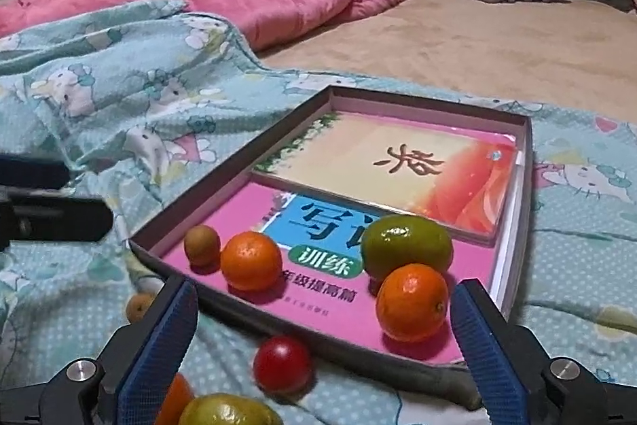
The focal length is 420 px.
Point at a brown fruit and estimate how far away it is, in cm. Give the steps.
Position in the image: (202, 244)
Opposite edges: (202, 224), (202, 268)
Apparent span = 268 - 224 = 44 px
Actual span ~ 2.9 cm
Distance = focal length * actual span / apparent span = 420 * 2.9 / 44 = 27.7 cm
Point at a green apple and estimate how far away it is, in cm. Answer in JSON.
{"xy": [407, 246], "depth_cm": 22.8}
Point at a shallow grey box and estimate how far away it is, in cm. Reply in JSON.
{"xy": [516, 246], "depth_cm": 24.5}
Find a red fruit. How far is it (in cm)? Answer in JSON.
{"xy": [283, 363], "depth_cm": 18.4}
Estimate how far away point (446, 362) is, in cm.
19.5
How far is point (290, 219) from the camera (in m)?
0.31
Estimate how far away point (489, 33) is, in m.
0.84
